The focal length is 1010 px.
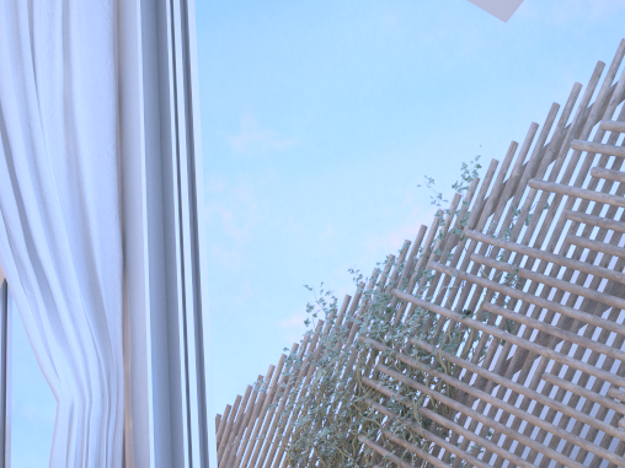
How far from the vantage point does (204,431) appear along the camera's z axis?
237 cm

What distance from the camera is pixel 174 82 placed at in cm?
299

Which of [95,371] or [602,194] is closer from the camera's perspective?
[95,371]

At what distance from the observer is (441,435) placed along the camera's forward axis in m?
4.37

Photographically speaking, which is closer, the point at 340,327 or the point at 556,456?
the point at 556,456

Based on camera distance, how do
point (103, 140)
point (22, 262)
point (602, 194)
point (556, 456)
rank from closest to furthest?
point (22, 262) < point (103, 140) < point (556, 456) < point (602, 194)

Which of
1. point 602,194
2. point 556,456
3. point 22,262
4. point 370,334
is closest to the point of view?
point 22,262

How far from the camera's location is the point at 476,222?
4.87 m

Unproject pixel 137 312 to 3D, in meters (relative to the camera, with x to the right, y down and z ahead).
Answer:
(-0.40, 0.17, 2.53)

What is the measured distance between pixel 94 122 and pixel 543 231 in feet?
6.71

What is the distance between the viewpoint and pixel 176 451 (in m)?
2.33

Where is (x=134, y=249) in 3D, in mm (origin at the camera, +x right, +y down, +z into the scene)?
(-417, 40, 2647)

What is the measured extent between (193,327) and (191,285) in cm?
11

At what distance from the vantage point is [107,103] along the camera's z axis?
9.72 feet

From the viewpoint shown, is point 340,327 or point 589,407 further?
point 340,327

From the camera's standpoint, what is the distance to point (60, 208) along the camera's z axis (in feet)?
8.78

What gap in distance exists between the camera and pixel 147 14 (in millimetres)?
3176

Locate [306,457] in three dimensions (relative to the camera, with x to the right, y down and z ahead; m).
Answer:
(-0.04, 1.00, 5.08)

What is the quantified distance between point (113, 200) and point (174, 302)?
1.10 feet

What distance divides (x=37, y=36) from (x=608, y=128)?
2.11m

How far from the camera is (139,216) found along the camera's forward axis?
8.75 feet

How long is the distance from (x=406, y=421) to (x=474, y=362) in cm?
38

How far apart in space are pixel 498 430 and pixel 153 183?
1.80 metres
